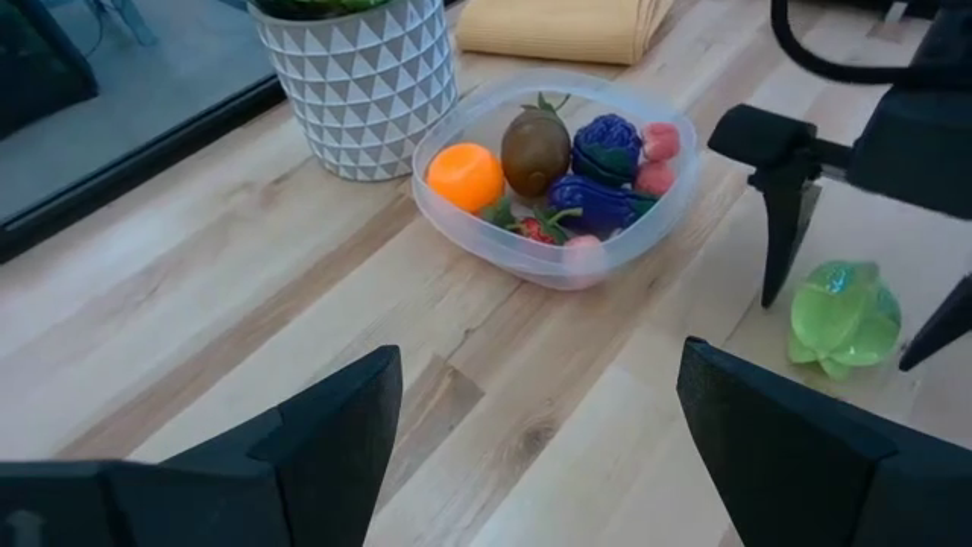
From where the fingers are now, what move reaches the orange cloth at [599, 31]? Give all three directions. I need it in millimeters. Answer: right: 90 mm, then up: 117 mm, then forward: 413 mm
Give me the fingertip distance to the light green toy fruit at [845, 313]. I need it in millimeters. Answer: approximately 215 mm
What forward distance along the approach axis separates the fingertips from the white patterned pot at [362, 63]? I need it in millimeters. Answer: approximately 249 mm
